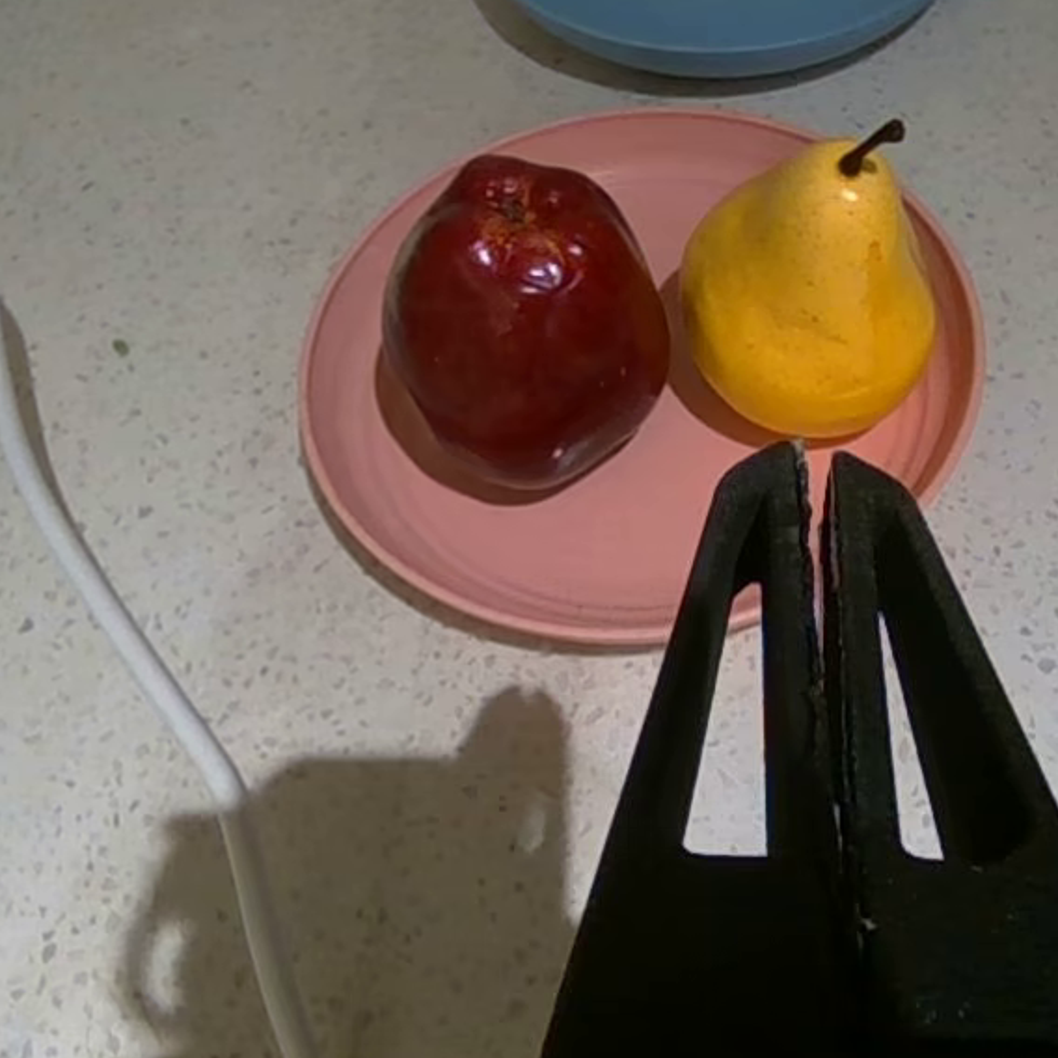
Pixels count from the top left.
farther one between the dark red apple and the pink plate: The pink plate
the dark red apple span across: 7cm
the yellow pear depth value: 30cm
